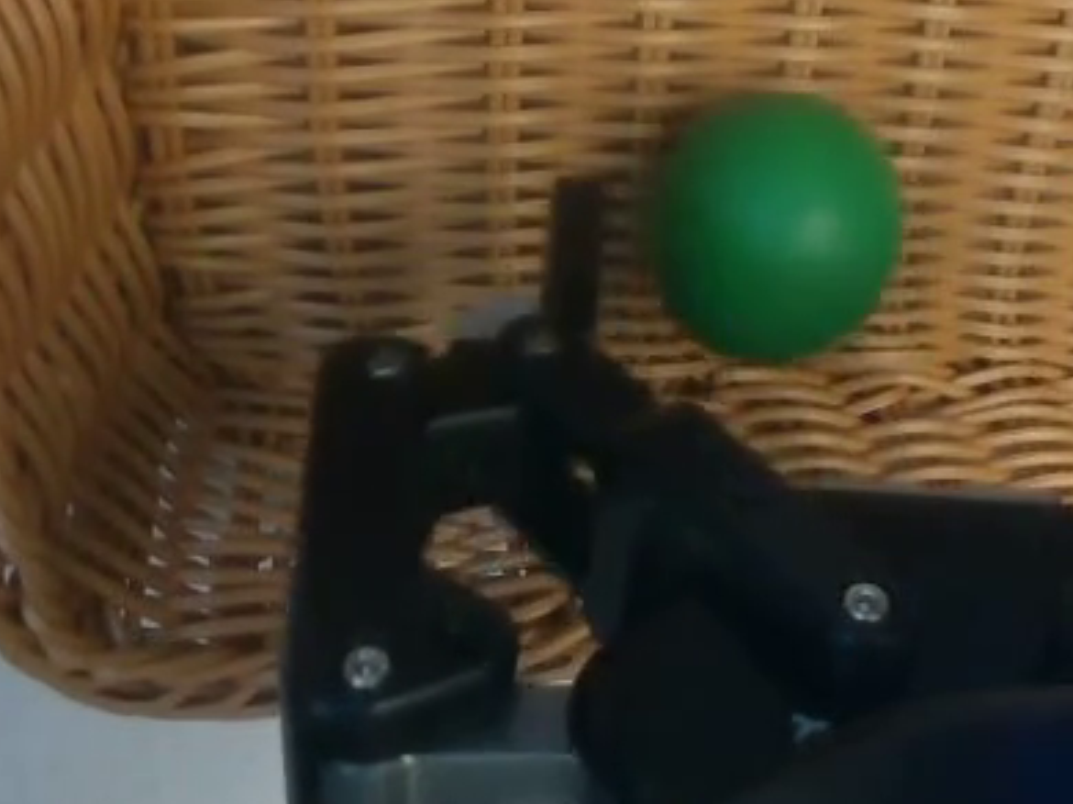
**Question:** More than 20 mm wide: is that true of the ball at x=774, y=199?
1) Yes
2) No
**Answer:** 1

